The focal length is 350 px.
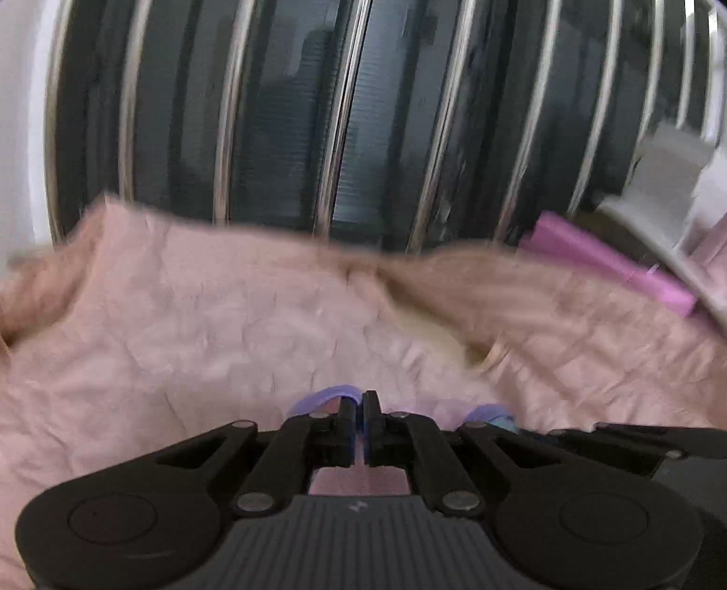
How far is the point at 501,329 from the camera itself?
0.331 m

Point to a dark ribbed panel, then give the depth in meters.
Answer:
(360, 110), 0.390 meters

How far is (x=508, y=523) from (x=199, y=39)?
0.477 metres

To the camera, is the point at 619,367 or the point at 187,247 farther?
the point at 187,247

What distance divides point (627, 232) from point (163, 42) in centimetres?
66.7

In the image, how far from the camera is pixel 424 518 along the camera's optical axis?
0.051m

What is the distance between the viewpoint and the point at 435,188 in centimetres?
43.2

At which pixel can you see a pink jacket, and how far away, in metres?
(219, 322), 0.301 metres

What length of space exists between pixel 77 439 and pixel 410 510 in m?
0.229

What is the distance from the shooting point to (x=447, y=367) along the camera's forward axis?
304 millimetres

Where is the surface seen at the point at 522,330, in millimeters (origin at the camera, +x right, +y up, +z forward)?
(158, -34, 325)

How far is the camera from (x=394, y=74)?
0.377 metres

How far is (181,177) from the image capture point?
0.378 meters

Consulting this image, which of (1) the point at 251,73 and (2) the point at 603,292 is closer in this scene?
(2) the point at 603,292

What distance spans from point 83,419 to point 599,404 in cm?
43.5

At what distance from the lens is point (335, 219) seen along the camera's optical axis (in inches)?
17.61

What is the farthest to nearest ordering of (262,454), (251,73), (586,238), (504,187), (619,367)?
(504,187), (586,238), (251,73), (619,367), (262,454)

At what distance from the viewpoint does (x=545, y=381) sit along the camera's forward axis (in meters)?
0.292

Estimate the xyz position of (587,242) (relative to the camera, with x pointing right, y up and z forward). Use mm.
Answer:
(290, 72, 389)
